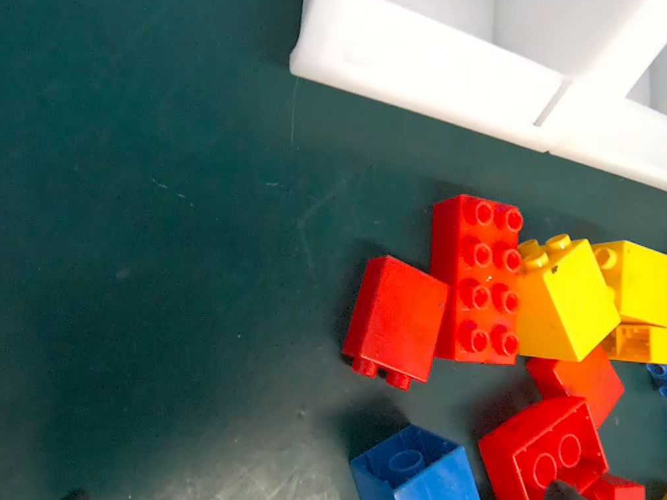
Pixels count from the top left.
Which of the yellow lego @ x=566, y=318 or the blue lego @ x=416, y=483 could be slid left, as the camera sees it, without getting any closer to the other?
Answer: The blue lego.
Which way could the blue lego @ x=416, y=483 slide in the image and risk hitting the yellow lego @ x=566, y=318, right or left?
Answer: Right.
